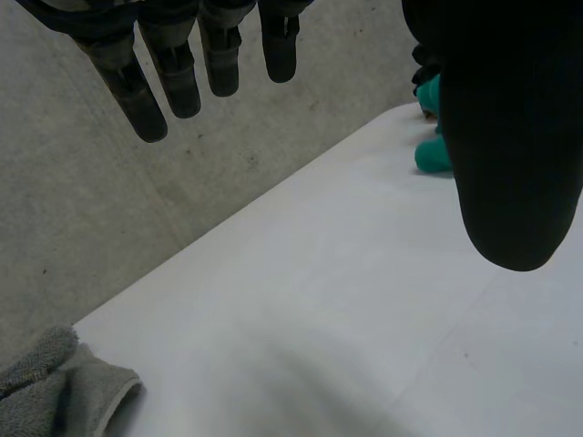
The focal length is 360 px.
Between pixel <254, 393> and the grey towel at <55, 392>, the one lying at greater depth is the grey towel at <55, 392>.
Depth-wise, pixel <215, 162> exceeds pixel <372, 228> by 28.9 cm.
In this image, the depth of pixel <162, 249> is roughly 67.2 cm.
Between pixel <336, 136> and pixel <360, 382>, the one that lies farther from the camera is pixel <336, 136>.
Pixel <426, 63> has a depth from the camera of 63.4 cm.
